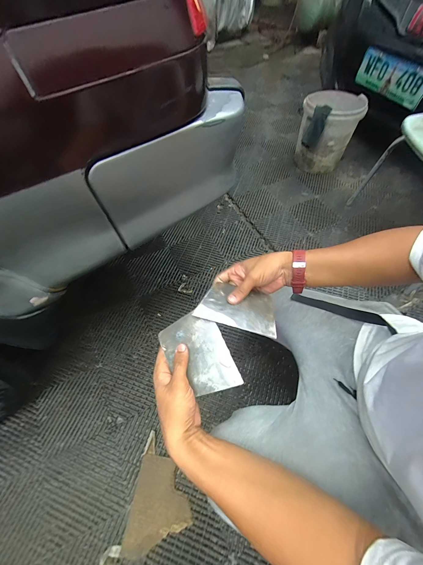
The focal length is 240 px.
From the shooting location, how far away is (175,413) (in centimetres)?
33.9

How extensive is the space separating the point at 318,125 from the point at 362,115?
207 millimetres

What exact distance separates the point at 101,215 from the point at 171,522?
0.765 metres

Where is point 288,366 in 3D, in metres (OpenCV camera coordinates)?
(0.264, 0.287, 0.826)

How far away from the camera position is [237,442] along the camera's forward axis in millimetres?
372

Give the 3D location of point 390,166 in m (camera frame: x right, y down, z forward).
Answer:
(1.078, -0.698, 1.446)

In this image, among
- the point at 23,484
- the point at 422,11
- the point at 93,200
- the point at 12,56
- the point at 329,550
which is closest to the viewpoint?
the point at 12,56

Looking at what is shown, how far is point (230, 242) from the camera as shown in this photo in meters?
1.129

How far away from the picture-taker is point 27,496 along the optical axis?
651 millimetres

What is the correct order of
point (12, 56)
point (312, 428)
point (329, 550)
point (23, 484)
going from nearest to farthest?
point (12, 56) < point (329, 550) < point (312, 428) < point (23, 484)

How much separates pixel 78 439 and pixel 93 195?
2.435 feet

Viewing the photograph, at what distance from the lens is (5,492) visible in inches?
25.90

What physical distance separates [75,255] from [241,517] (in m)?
0.462

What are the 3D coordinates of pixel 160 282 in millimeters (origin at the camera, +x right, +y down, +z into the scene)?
(-215, 1, 1017)

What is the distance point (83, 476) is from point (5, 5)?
1.063 meters

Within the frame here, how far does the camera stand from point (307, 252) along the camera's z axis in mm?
432

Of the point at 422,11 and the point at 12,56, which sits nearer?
the point at 12,56

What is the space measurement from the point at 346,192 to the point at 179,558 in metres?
1.583

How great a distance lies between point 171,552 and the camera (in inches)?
23.27

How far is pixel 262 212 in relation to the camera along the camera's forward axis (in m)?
1.229

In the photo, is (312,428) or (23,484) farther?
(23,484)

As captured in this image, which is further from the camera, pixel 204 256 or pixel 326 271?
pixel 204 256

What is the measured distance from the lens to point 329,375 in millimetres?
508
